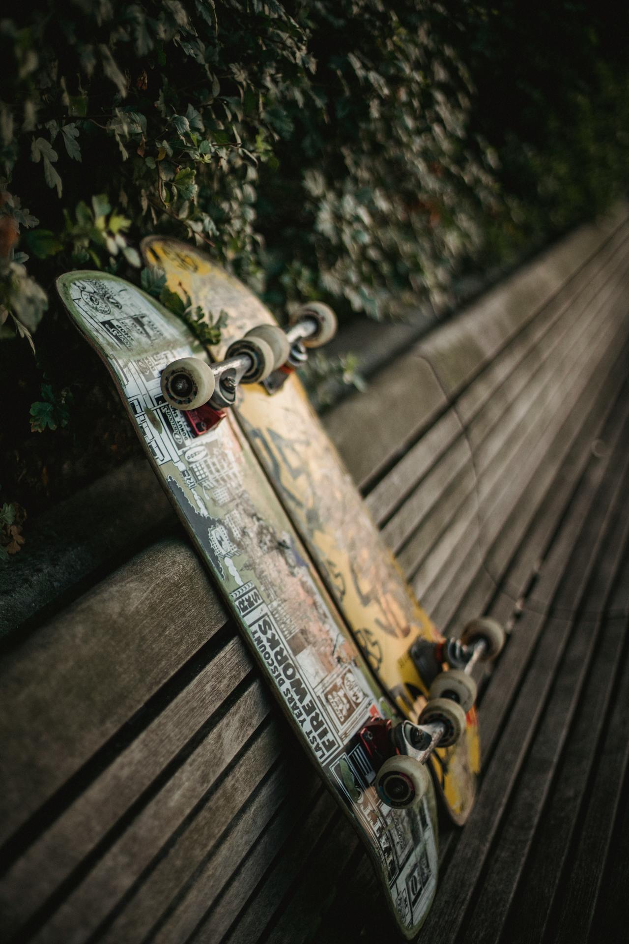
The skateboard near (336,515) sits 81.3 cm from the camera.
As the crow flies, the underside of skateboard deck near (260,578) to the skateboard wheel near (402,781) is 23.3 cm.
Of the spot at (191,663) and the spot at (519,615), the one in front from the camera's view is the spot at (191,663).
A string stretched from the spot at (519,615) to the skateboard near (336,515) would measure 52.9 cm.
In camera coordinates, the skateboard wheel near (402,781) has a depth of 63.3 cm.
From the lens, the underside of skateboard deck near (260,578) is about 67.4 cm away.
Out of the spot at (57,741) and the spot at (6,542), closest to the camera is the spot at (57,741).
